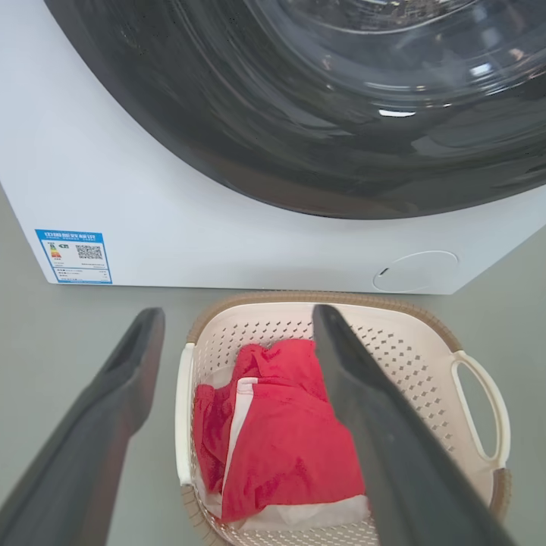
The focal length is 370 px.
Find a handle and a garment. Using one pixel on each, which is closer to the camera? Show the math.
Handle: at (183, 384), depth: about 30.7 cm
Garment: at (292, 467), depth: about 35.1 cm
Depths: 30.7 < 35.1
Answer: handle
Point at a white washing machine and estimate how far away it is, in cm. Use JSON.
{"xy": [312, 145], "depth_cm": 28.4}
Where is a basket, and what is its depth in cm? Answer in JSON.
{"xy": [413, 346], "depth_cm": 42.1}
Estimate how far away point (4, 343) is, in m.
0.437
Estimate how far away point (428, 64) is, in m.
0.270
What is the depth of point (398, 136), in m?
0.285
